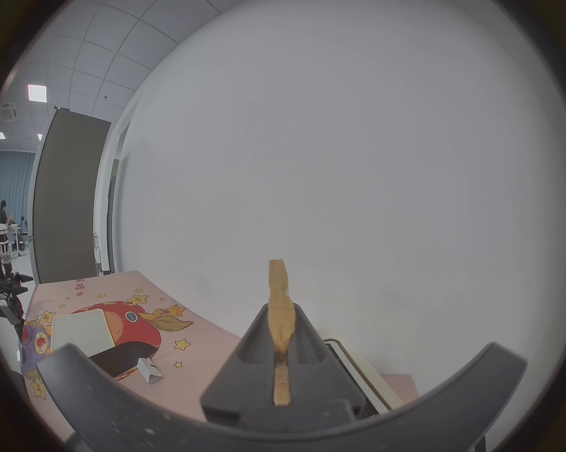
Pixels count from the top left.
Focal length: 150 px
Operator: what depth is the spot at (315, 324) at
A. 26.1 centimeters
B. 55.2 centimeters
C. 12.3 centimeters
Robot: A
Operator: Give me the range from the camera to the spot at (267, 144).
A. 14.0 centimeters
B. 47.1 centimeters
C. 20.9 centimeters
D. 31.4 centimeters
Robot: D
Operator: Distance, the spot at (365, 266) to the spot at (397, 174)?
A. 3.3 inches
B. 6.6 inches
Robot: B
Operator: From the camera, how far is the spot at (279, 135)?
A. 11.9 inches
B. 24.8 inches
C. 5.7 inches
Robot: A
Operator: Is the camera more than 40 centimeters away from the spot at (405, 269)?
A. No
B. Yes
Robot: A
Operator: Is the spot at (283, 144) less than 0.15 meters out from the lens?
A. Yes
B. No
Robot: B
